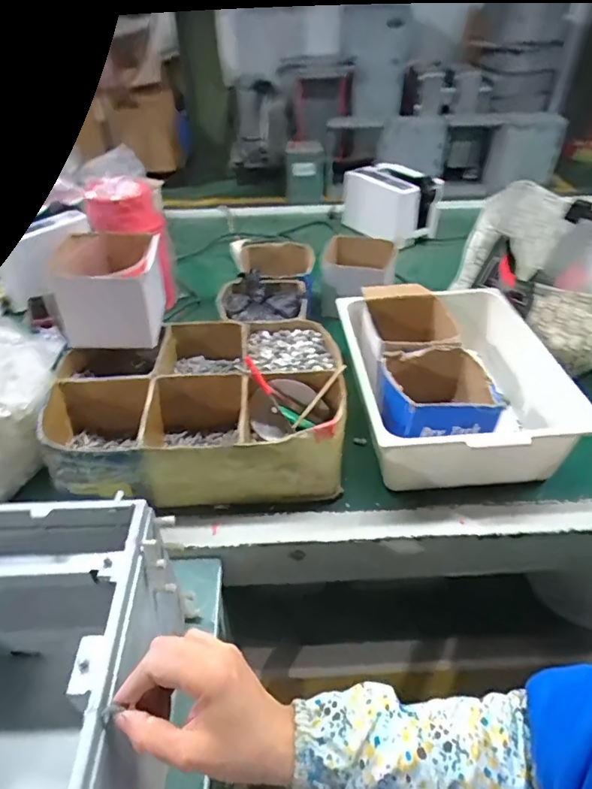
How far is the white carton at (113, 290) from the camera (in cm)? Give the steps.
Endpoints: (49, 288), (164, 289)
Actual span ≈ 17.5 cm
Span in pixels = √((164 - 49)² + (289 - 288)²) = 115 px
Focal length ≈ 500 px
Depth = focal length · actual span / span in pixels = 500 · 17.5 / 115 = 76.1 cm
